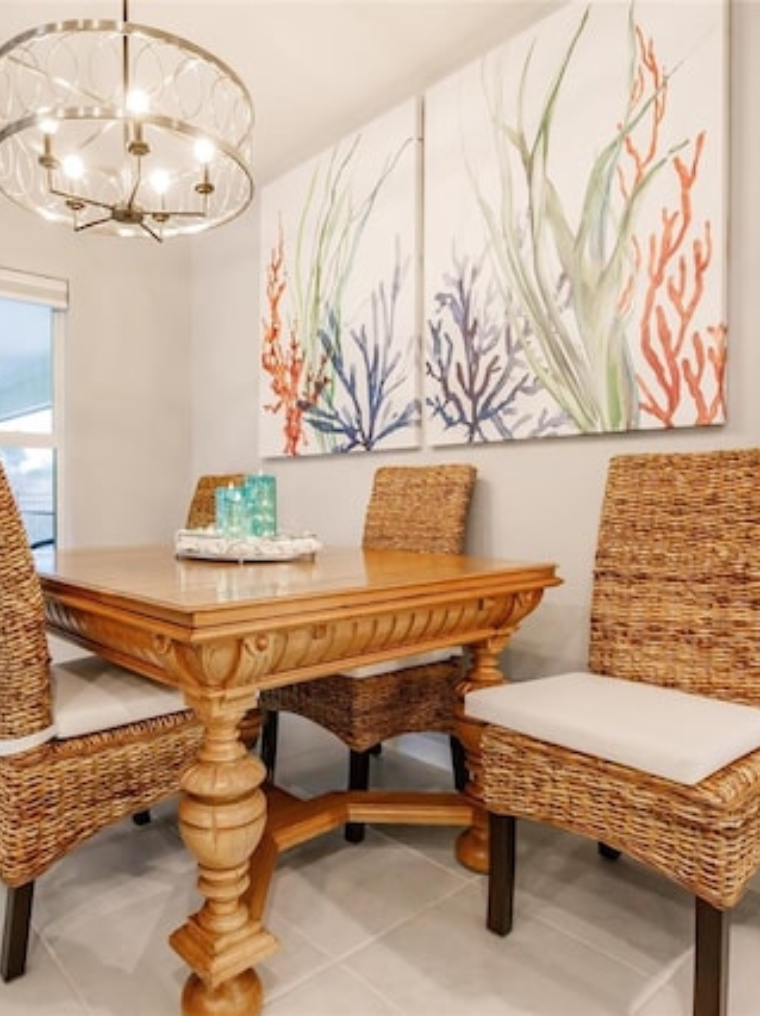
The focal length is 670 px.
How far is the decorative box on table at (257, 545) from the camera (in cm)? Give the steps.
Endpoints: (174, 542), (318, 553)
True size ≈ 37.4 cm
Apparent size = √((318 - 174)² + (553 - 542)²) = 144 px
Depth = focal length · true size / apparent size = 670 · 37.4 / 144 = 174.0 cm
